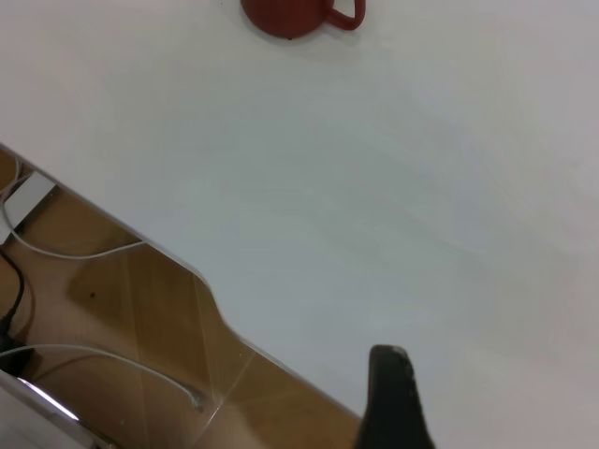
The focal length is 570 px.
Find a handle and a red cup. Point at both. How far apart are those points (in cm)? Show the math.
Handle: pixel (335, 18), depth ≈ 55.3 cm
Red cup: pixel (290, 19), depth ≈ 53.7 cm
Offset across the image ≈ 4.4 cm
Depth offset = 55.3 - 53.7 = 1.6 cm
Straight-line distance = √(offset across the image² + depth offset²) = √(4.4² + 1.6²) = 4.7 cm
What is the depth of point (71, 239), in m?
1.36
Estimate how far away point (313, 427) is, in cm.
123.0
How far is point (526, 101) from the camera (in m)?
0.55
